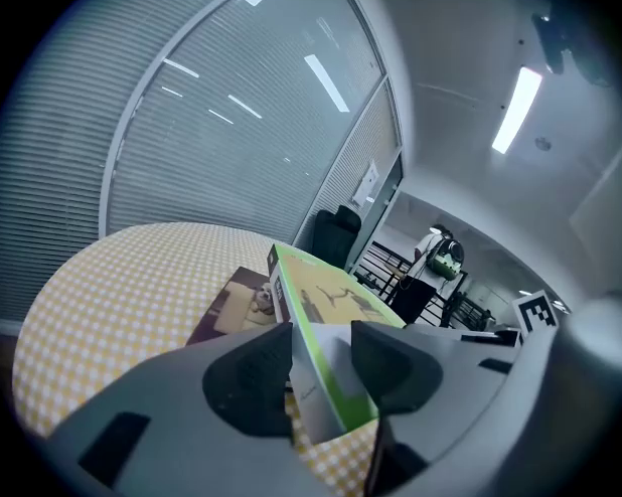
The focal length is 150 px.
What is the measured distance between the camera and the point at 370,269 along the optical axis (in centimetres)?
303.8

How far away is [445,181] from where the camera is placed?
82.69 inches

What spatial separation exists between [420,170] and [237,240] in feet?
10.908

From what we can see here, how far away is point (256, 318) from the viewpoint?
0.231 meters

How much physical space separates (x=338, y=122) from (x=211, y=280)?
114.5cm

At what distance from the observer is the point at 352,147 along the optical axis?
1.070 meters

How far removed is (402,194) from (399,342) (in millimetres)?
3358

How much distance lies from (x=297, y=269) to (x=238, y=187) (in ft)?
2.251

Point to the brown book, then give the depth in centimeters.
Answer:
(236, 310), 22.5 centimeters

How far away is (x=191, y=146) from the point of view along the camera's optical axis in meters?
0.430

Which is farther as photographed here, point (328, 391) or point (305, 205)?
point (305, 205)

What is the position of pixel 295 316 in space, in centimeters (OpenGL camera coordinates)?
(-1.2, -5.0, -10.6)

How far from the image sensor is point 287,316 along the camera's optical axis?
0.111m

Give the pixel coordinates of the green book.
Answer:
(330,306)

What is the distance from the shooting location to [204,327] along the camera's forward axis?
0.552ft

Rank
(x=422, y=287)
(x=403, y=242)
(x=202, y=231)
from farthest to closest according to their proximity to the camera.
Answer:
1. (x=403, y=242)
2. (x=422, y=287)
3. (x=202, y=231)

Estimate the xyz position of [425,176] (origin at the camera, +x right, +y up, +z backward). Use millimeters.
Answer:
(2142, 1370, -2300)

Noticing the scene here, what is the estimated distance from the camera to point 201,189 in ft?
1.798

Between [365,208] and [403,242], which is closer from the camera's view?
[365,208]
